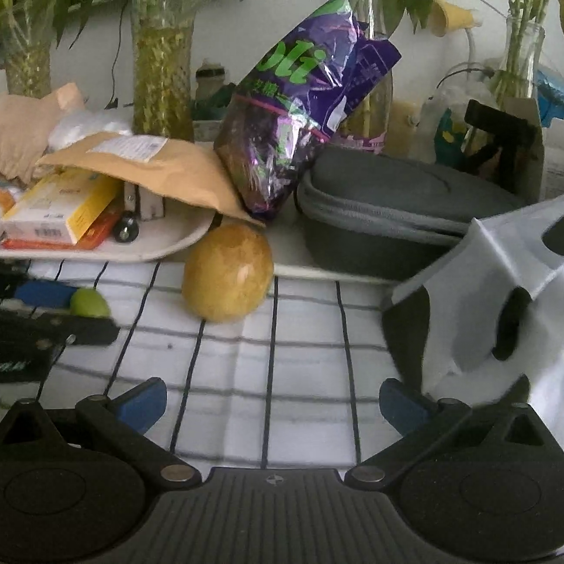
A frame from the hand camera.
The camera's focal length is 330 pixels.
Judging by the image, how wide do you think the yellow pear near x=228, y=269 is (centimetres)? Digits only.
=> 5.3
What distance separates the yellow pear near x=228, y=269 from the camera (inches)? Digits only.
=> 7.2
